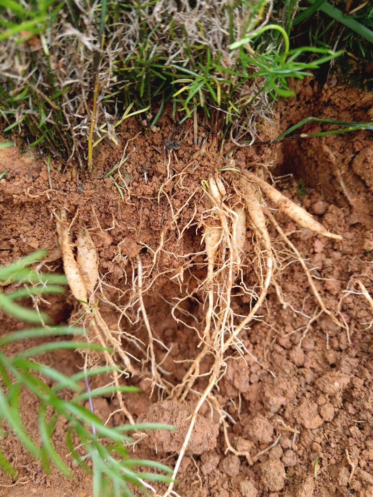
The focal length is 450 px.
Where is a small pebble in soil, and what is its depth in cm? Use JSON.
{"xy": [273, 475], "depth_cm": 22.1}
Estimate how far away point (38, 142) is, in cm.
20.5
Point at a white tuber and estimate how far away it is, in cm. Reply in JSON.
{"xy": [290, 207], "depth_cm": 23.9}
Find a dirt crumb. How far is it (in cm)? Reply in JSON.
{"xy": [182, 425], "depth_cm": 22.7}
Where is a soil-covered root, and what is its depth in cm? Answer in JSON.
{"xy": [86, 287], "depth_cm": 23.5}
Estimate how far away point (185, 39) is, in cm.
18.2
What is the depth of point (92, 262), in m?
0.23
